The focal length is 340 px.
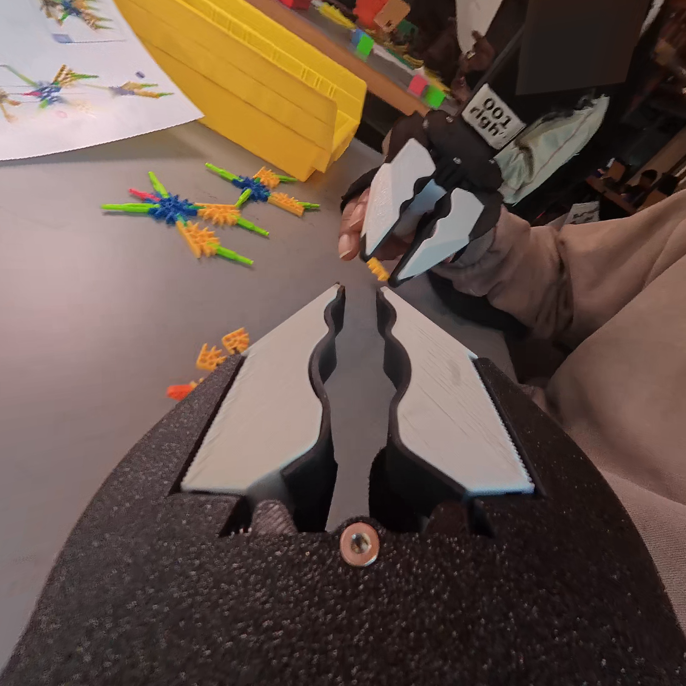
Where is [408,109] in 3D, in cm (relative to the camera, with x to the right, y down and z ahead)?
(12.2, -42.9, 60.0)

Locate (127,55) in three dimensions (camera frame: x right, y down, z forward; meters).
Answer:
(-0.199, -0.268, 0.320)

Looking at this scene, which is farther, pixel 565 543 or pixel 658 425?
pixel 658 425

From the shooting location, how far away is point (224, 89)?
0.369 m

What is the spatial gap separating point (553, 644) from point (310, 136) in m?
0.440

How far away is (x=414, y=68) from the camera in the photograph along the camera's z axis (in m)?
1.008

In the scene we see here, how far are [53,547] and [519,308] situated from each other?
16.66 inches

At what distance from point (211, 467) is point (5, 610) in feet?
0.405

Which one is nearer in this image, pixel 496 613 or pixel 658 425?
pixel 496 613

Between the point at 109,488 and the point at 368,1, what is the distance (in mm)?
3649

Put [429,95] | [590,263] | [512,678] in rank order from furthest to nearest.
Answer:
[429,95]
[590,263]
[512,678]

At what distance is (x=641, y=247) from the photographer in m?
0.314

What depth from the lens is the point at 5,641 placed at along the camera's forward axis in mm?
125

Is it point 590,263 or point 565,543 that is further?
point 590,263

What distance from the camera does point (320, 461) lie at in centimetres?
7.2

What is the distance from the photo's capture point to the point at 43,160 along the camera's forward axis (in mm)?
262

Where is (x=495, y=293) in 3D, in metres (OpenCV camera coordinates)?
(0.180, -0.059, 0.387)

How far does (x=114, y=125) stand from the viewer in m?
0.298

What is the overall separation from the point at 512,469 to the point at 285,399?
5.1 centimetres

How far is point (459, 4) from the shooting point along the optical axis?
86.3cm

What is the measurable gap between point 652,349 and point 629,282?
0.352 ft

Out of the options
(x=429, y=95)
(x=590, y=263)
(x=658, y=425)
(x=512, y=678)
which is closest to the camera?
(x=512, y=678)

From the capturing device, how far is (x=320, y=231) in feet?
1.219
